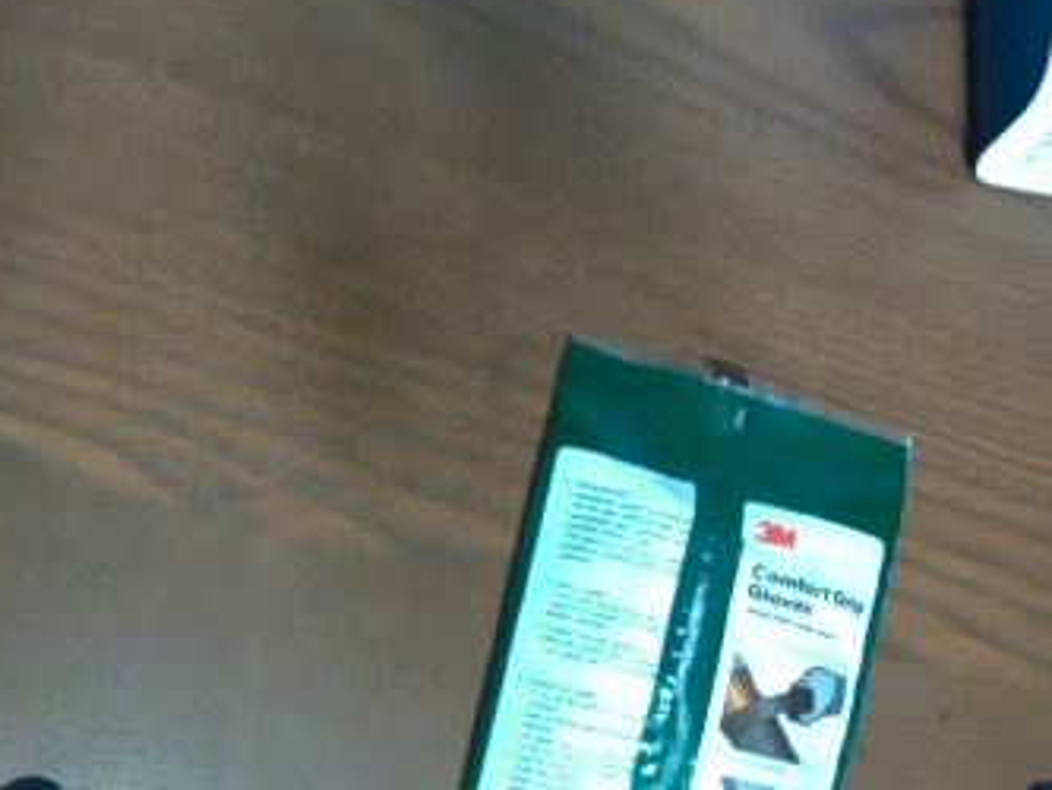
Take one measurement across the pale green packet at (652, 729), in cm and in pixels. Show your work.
Real size ≈ 12.9 cm
Endpoints: (488, 691), (839, 774)
Size in pixels = sqrt((839 - 488)^2 + (774 - 691)^2) = 361 px
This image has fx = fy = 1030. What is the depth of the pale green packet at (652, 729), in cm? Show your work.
Distance = focal length * real size / size in pixels = 1030 * 12.9 / 361 = 36.8 cm
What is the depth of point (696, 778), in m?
0.351
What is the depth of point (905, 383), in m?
0.408
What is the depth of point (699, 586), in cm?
36.5
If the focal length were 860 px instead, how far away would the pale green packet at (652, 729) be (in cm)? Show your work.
Distance = focal length * real size / size in pixels = 860 * 12.9 / 361 = 30.7 cm
